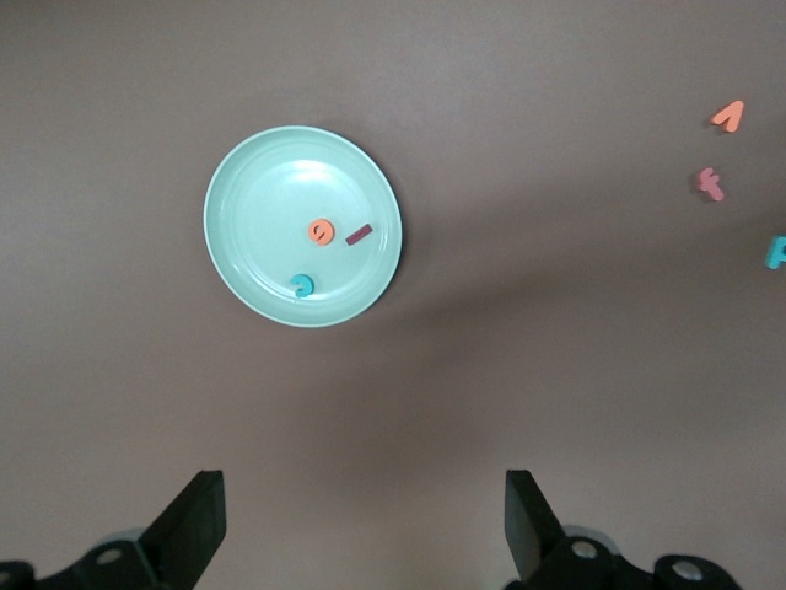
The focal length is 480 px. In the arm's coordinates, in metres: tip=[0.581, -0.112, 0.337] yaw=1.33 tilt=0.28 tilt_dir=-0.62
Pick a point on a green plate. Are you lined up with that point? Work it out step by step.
Green plate: pixel (290, 177)
Spot straight below the gripper: (420, 246)
Gap right in the picture ~ -0.128 m
Gap up in the picture ~ 0.071 m
Picture right, in the arm's axes = (cos(yaw), sin(yaw)) = (cos(1.33), sin(1.33)) = (0.238, 0.971)
Picture up, in the arm's axes = (-sin(yaw), cos(yaw)) = (-0.971, 0.238)
Move = gap right * picture right + gap up * picture up = -0.128 * (0.238, 0.971) + 0.071 * (-0.971, 0.238) = (-0.099, -0.107) m
Goal = tip + move = (0.581, -0.112) + (-0.099, -0.107) = (0.482, -0.219) m
Distance to move = sqrt((-0.099)**2 + (-0.107)**2) = 0.146 m
Lined up (within 0.02 m)? 0.146 >= 0.02, so no
